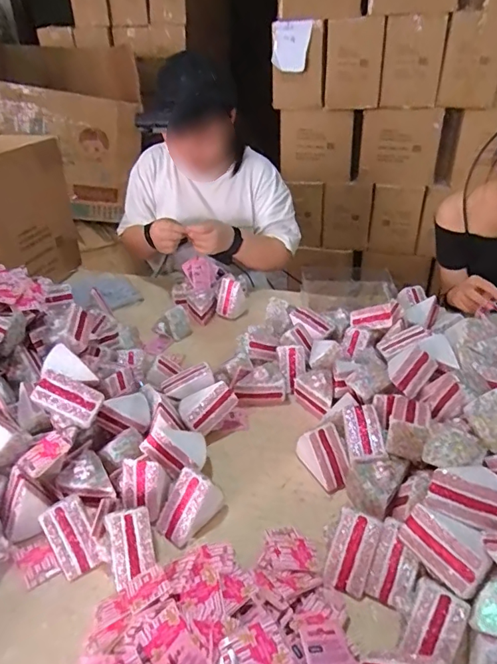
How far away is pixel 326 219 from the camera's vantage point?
2.847 metres

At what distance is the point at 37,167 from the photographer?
1315mm

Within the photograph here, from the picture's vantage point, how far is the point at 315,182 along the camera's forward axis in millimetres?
2709

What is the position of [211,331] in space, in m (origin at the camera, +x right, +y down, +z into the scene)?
(-0.089, -0.001, 1.156)

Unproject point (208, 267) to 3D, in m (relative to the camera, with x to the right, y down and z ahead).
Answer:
(-0.106, -0.170, 1.261)

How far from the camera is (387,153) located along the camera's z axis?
2.517m

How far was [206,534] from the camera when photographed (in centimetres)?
64.8

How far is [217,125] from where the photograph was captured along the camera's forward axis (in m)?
1.194

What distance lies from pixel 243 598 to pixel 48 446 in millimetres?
337

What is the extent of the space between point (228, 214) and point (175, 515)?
935 millimetres

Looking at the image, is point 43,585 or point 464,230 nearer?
point 43,585

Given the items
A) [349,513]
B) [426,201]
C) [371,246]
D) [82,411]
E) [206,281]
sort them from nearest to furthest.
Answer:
[349,513] → [82,411] → [206,281] → [426,201] → [371,246]

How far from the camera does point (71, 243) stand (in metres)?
1.561

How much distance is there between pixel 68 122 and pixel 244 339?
2184mm

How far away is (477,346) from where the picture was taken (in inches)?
30.84

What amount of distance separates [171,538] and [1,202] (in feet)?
3.704

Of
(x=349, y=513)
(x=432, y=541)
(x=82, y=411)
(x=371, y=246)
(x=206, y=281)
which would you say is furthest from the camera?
(x=371, y=246)

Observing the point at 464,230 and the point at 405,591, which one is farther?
the point at 464,230

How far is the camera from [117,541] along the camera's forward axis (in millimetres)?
604

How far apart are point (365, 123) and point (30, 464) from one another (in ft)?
7.792

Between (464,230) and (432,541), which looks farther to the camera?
(464,230)

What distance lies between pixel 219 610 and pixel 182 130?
3.447 feet

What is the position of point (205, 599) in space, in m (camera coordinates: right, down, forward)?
(-0.047, 0.296, 0.527)
